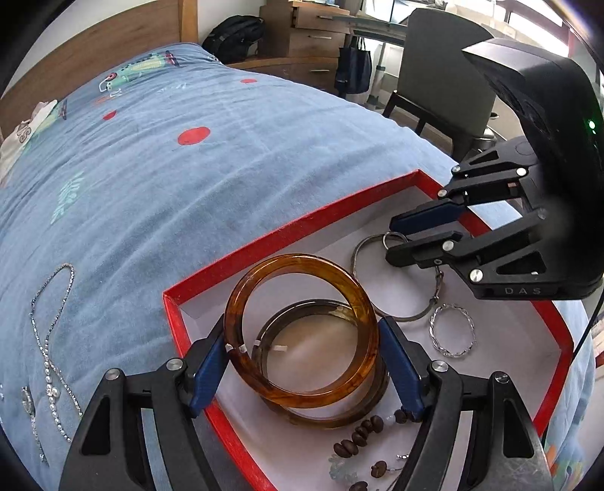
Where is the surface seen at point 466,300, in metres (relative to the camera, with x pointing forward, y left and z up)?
(0.142, -0.119, -0.032)

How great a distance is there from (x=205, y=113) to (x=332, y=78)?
151.5cm

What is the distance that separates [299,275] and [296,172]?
100 mm

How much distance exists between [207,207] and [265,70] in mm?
1383

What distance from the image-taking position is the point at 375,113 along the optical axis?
346mm

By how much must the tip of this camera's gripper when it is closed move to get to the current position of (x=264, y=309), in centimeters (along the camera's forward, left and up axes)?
(0.1, 2.5, 0.5)

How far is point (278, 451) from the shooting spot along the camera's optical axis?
87mm

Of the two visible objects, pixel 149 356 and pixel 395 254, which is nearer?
pixel 149 356

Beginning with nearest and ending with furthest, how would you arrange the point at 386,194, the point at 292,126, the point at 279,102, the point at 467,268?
the point at 467,268 → the point at 386,194 → the point at 292,126 → the point at 279,102

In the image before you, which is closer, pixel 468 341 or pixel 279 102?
pixel 468 341

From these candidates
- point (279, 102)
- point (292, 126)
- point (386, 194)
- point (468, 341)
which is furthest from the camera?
point (279, 102)

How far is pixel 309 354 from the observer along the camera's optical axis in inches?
4.69

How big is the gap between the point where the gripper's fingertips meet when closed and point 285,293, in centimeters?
2.0

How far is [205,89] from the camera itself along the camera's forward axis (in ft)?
1.210

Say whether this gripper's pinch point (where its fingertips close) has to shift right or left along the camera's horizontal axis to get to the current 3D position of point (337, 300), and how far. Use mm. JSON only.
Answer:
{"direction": "right", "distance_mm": 19}

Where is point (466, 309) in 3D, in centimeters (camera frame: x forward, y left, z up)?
(13.8, -11.6, -3.8)

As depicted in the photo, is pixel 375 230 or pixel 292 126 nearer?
pixel 375 230

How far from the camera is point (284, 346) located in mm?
121

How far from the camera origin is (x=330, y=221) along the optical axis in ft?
0.481

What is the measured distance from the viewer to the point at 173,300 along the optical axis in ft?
0.351

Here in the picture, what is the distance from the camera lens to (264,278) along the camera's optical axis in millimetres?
110

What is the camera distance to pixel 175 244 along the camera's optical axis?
148 millimetres

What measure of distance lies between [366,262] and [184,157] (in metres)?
0.213

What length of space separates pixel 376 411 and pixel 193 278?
0.393 feet

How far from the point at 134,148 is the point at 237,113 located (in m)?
0.157

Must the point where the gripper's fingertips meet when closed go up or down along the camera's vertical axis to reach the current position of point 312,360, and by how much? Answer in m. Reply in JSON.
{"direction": "down", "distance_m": 0.021}

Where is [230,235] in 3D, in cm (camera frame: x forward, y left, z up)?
(15.8, 5.3, 1.5)
